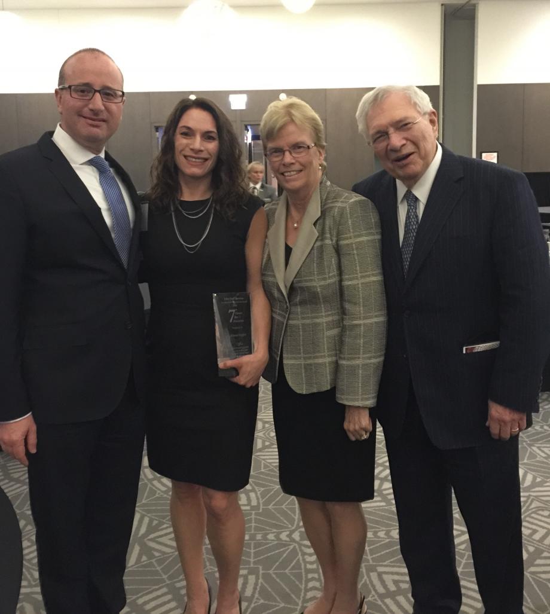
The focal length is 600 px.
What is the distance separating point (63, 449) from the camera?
1792 millimetres

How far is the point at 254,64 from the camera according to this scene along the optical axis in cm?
894

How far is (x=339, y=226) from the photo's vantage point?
1.80 metres

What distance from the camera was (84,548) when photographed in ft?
6.32

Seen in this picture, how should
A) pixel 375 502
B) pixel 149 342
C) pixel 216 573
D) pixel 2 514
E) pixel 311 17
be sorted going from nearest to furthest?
pixel 2 514, pixel 149 342, pixel 216 573, pixel 375 502, pixel 311 17

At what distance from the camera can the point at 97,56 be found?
6.03 feet

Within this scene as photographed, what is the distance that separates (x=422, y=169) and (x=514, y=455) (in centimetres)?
89

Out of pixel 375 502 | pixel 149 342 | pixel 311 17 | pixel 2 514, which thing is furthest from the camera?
pixel 311 17

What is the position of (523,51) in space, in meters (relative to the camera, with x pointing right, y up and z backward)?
(3.74, 3.83, -8.96)

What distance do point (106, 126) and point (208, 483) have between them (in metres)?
1.20

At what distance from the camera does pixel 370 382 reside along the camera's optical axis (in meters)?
1.79

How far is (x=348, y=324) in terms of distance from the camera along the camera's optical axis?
1.79 metres

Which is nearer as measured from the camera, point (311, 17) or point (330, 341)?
point (330, 341)

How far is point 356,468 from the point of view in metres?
1.91

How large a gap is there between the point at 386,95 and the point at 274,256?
581 mm

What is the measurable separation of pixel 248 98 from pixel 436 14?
3.02 meters

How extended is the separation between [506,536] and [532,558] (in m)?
0.84

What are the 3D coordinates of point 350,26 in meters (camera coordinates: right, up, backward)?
(1.12, 4.16, -8.84)

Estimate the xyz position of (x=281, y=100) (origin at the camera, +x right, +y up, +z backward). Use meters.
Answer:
(0.02, 0.64, -1.87)

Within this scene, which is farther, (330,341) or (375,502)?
(375,502)

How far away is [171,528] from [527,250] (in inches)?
80.5

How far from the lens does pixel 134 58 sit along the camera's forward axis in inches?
350

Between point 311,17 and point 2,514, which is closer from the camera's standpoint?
point 2,514
